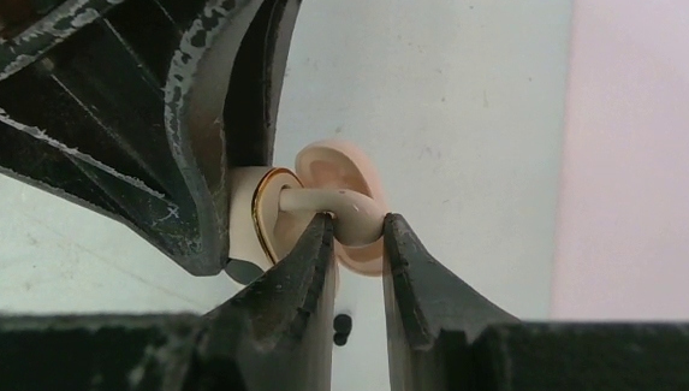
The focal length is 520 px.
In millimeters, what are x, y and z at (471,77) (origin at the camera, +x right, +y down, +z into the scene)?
(133, -123, 528)

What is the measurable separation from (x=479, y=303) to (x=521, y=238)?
596 mm

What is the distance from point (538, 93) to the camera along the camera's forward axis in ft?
2.022

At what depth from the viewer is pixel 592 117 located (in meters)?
0.653

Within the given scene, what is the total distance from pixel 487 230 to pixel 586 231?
0.180 meters

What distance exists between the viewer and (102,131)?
113 mm

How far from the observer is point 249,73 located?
4.96 inches

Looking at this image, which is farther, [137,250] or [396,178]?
[396,178]

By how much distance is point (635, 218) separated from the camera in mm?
629

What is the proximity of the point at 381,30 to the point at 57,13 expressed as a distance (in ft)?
1.272

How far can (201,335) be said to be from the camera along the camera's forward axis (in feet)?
0.123

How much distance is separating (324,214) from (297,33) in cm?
27.6

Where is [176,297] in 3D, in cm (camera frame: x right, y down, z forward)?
(-11.4, 6.9, 35.9)

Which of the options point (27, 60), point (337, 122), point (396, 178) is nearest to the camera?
point (27, 60)

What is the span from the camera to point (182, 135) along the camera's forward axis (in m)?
0.091

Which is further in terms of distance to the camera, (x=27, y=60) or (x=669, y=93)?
(x=669, y=93)

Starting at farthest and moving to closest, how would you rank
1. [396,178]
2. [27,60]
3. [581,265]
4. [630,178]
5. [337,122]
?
[581,265]
[630,178]
[396,178]
[337,122]
[27,60]

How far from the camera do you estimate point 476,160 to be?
21.90 inches

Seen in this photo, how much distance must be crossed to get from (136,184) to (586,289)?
0.693 metres

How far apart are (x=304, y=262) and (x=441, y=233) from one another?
1.467 feet

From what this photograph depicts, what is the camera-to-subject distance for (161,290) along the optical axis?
0.351 meters

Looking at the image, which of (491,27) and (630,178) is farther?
(630,178)

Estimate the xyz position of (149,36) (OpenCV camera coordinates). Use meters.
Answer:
(-0.032, -0.026, 0.084)
